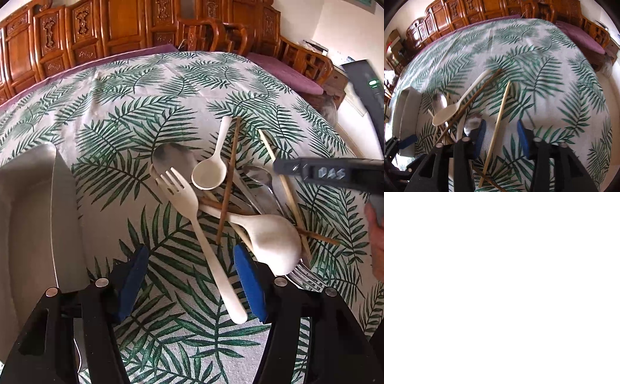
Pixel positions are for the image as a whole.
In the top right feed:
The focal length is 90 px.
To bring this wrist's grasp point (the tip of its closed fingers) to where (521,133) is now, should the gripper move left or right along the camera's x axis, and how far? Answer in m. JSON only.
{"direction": "right", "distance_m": 0.021}

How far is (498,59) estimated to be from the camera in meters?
0.200

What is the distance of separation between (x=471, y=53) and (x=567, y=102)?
270 mm

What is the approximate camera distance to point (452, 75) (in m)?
0.206

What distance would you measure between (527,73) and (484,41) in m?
0.196

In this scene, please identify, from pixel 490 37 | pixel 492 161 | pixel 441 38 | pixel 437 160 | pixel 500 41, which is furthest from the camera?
pixel 441 38

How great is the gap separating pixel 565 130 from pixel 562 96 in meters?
0.060

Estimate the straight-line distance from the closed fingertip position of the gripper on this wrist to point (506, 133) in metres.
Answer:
0.015

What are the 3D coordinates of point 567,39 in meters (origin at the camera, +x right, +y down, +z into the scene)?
(0.249, -0.225, 0.216)

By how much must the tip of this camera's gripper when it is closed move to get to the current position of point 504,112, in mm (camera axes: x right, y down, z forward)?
(4, -16, 14)

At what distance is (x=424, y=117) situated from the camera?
0.168 m

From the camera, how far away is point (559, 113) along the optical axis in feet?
0.416

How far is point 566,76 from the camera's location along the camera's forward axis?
6.03 inches

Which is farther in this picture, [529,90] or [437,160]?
[529,90]

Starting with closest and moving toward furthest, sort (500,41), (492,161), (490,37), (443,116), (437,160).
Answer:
(437,160) → (492,161) → (443,116) → (500,41) → (490,37)

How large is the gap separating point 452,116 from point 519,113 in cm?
11.7

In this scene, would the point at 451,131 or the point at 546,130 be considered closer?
the point at 546,130

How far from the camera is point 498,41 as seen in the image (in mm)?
241

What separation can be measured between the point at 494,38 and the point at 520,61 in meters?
0.153

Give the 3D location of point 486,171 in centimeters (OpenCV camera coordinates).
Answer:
(-2.3, 11.0, 10.7)

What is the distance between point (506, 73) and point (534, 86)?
0.062 m

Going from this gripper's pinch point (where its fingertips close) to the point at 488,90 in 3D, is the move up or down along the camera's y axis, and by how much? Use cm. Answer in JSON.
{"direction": "up", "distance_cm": 5.5}

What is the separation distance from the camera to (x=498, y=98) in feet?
0.513

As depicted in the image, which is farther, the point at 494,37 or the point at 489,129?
the point at 494,37

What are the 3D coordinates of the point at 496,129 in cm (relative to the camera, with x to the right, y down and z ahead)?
(-0.7, 4.5, 13.4)

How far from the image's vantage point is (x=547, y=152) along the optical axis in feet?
0.188

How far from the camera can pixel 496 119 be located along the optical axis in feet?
0.463
